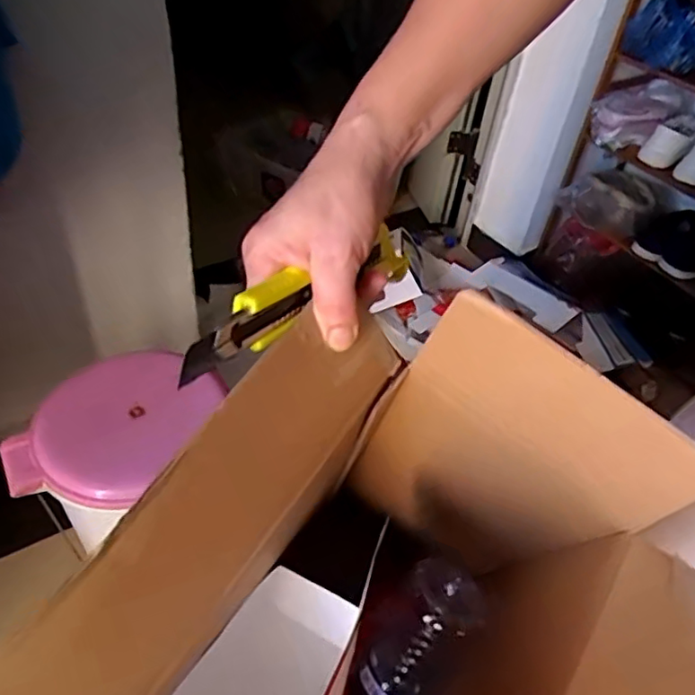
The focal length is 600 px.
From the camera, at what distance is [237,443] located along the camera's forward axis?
0.291m

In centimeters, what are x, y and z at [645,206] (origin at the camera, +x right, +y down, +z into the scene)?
(65.7, -31.0, 132.5)

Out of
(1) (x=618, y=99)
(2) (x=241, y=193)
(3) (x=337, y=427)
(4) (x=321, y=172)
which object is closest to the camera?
(4) (x=321, y=172)

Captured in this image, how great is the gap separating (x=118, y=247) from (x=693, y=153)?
109.9 centimetres

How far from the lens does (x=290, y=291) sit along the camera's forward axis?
0.300 meters

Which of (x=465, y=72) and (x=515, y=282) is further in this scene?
(x=515, y=282)

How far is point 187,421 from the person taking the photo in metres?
0.798

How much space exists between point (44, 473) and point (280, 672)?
1.302 ft

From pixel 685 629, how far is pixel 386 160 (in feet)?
0.960

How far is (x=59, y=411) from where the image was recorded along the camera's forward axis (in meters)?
0.720

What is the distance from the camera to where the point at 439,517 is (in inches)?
20.91

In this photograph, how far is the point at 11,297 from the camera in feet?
2.742

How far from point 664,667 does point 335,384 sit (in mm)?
224

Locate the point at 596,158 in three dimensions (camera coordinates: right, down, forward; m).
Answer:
(0.607, -0.461, 1.462)

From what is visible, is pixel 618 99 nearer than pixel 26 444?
No

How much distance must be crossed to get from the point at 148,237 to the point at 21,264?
180 mm

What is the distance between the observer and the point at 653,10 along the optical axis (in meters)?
1.139

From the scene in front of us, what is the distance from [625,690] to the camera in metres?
0.305

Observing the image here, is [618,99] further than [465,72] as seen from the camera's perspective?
Yes

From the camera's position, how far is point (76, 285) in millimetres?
905

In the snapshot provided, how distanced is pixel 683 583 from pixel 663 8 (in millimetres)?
1190

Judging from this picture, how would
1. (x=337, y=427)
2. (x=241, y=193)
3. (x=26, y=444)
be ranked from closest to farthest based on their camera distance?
(x=337, y=427) → (x=26, y=444) → (x=241, y=193)

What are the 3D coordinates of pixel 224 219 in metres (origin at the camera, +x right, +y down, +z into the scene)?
(-0.327, -0.339, 1.590)
